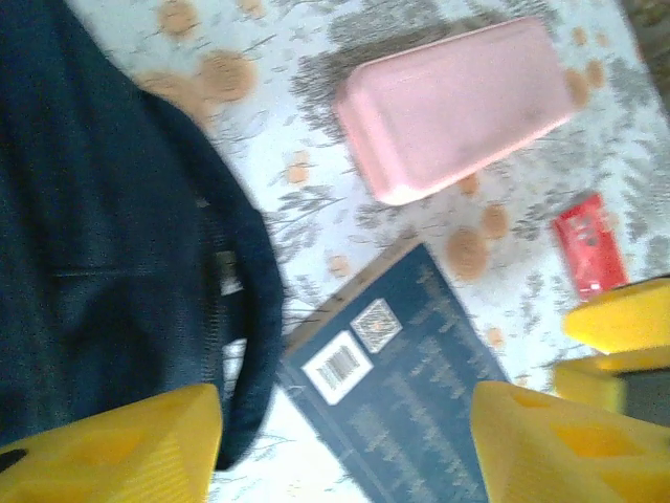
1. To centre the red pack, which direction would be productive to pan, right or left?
Right
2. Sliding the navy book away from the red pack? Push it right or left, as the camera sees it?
Left
